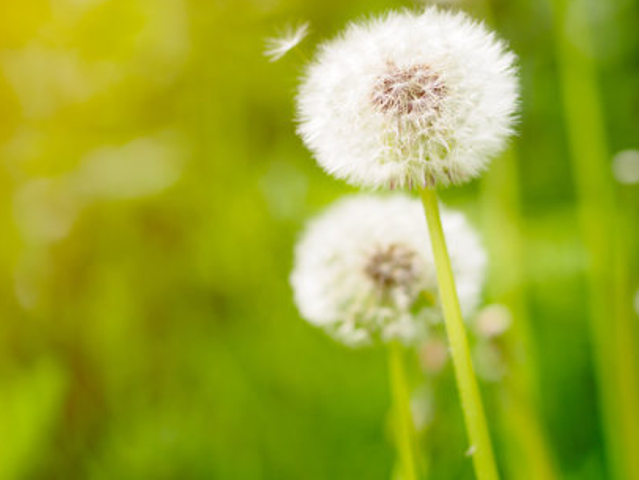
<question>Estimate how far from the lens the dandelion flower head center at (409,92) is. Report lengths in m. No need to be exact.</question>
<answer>approximately 0.27 meters</answer>
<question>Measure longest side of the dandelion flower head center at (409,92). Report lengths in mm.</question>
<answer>approximately 15 millimeters</answer>
